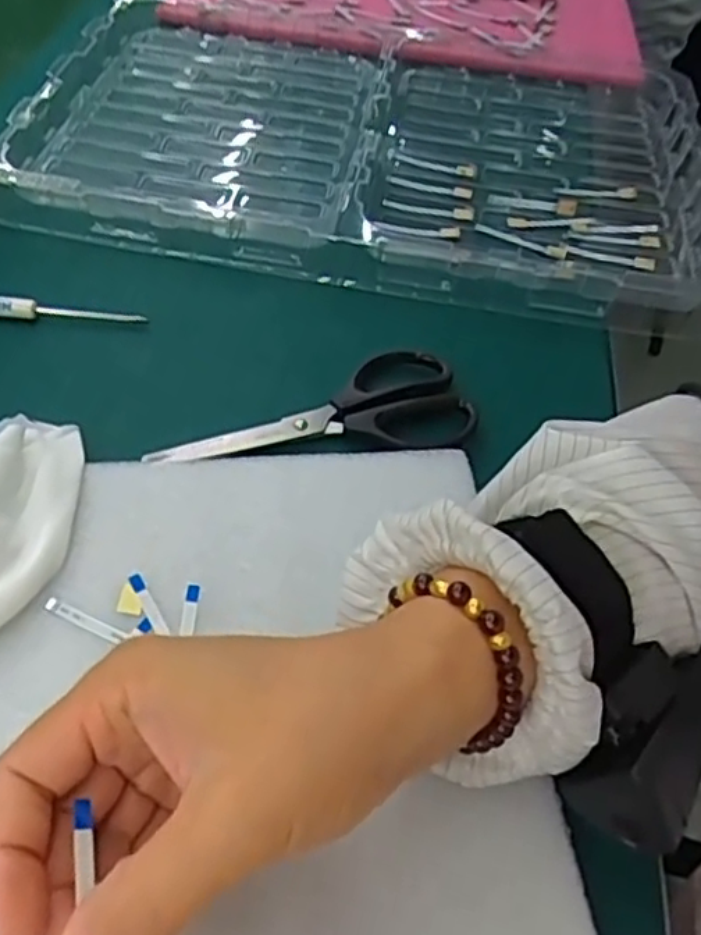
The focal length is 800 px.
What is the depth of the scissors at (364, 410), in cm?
40.6
